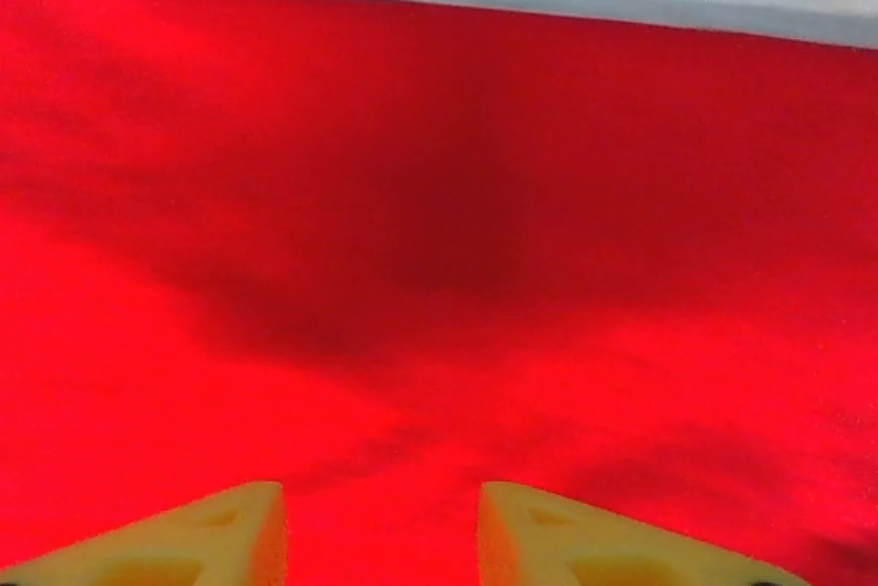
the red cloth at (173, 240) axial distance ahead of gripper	53 millimetres
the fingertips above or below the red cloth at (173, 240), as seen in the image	Below
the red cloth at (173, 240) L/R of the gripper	Left
